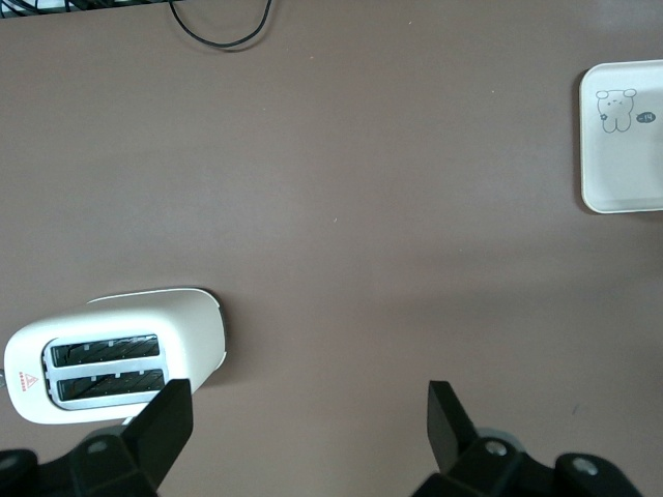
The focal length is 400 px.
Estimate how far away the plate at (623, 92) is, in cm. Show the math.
True span ≈ 21.9 cm
Opposite edges: (621, 62), (621, 211)
Apparent span = 211 - 62 = 149 px
Distance from the camera = focal length × true span / apparent span = 400 × 21.9 / 149 = 58.8 cm
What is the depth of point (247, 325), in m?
0.621
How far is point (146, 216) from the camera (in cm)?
61.1
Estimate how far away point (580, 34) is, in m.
0.591
